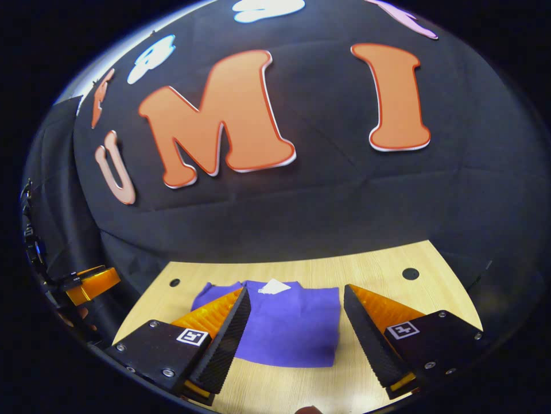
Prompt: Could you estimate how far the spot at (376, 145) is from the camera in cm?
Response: 32.2 cm

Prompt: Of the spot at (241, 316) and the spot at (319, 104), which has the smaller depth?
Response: the spot at (241, 316)

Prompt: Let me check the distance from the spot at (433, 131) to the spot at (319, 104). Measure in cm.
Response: 27.4 cm

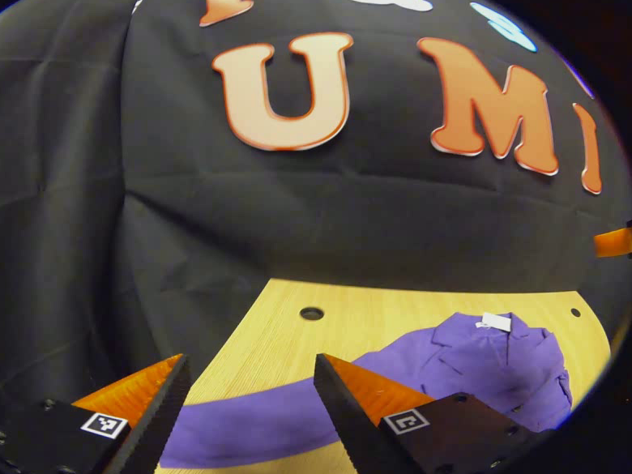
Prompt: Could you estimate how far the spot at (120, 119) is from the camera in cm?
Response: 43.7 cm

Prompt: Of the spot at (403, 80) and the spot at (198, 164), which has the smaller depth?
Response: the spot at (403, 80)

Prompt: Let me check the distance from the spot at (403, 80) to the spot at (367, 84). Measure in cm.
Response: 7.0 cm

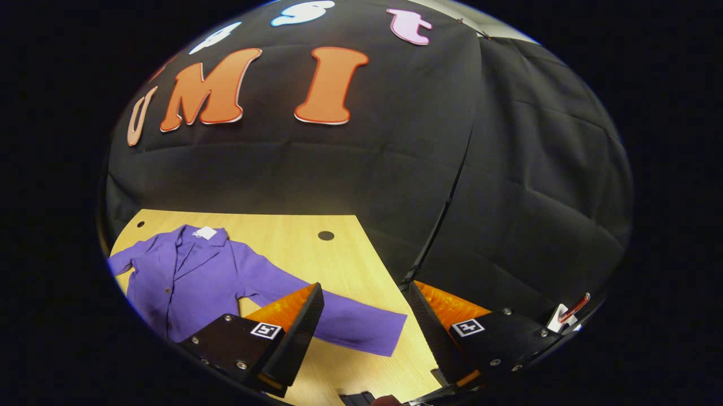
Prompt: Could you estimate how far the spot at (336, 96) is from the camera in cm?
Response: 42.1 cm

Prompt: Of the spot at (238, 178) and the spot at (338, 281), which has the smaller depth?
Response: the spot at (338, 281)

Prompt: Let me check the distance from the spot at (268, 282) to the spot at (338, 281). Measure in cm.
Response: 17.7 cm

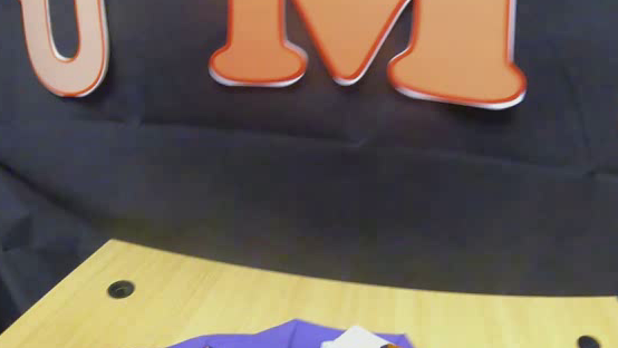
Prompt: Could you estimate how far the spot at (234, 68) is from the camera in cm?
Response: 41.5 cm

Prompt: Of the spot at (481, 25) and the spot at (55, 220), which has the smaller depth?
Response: the spot at (481, 25)

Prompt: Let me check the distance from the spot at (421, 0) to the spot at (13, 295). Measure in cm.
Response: 114.1 cm

